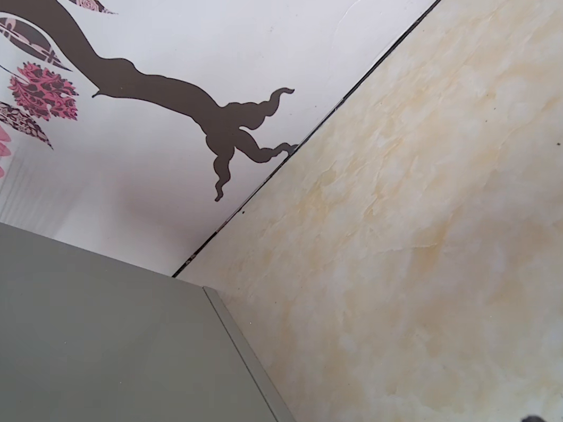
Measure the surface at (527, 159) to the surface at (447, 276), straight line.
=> 10.1 cm.
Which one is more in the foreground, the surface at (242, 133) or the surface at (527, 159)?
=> The surface at (527, 159).
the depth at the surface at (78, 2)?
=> 49.3 cm.
